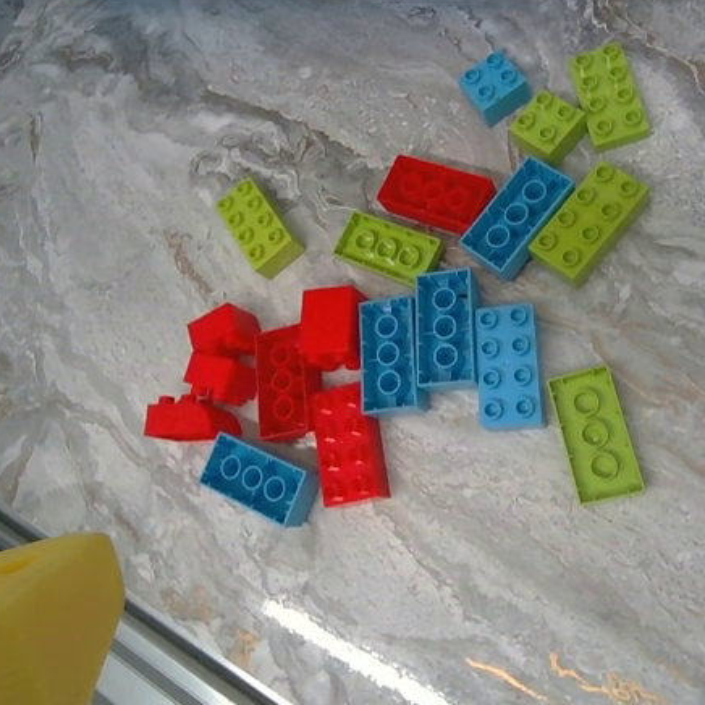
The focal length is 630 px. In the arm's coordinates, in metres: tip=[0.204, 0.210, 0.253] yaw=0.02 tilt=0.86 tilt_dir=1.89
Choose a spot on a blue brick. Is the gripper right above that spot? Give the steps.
Blue brick: pixel (534, 194)
Spot straight below the gripper: (593, 555)
Error right in the picture: about -0.009 m
Error up in the picture: about 0.190 m
Picture right, in the arm's axes = (cos(yaw), sin(yaw)) = (cos(0.02), sin(0.02)) = (1.000, 0.020)
Picture up, in the arm's axes = (-sin(yaw), cos(yaw)) = (-0.020, 1.000)
Move = error right * picture right + error up * picture up = -0.009 * (1.000, 0.020) + 0.190 * (-0.020, 1.000) = (-0.013, 0.190) m
Goal = tip + move = (0.204, 0.210) + (-0.013, 0.190) = (0.191, 0.400) m
Length of the move = sqrt((-0.013)^2 + 0.190^2) = 0.190 m
Lined up (within 0.02 m)? 0.190 >= 0.02, so no
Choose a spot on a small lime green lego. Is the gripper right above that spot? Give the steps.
Small lime green lego: pixel (261, 232)
Spot straight below the gripper: (593, 555)
Error right in the picture: about -0.183 m
Error up in the picture: about 0.199 m
Picture right, in the arm's axes = (cos(yaw), sin(yaw)) = (cos(0.02), sin(0.02)) = (1.000, 0.020)
Picture up, in the arm's axes = (-sin(yaw), cos(yaw)) = (-0.020, 1.000)
Move = error right * picture right + error up * picture up = -0.183 * (1.000, 0.020) + 0.199 * (-0.020, 1.000) = (-0.187, 0.195) m
Goal = tip + move = (0.204, 0.210) + (-0.187, 0.195) = (0.017, 0.405) m
Length of the move = sqrt((-0.187)^2 + 0.195^2) = 0.270 m
Lined up (within 0.02 m)? 0.270 >= 0.02, so no
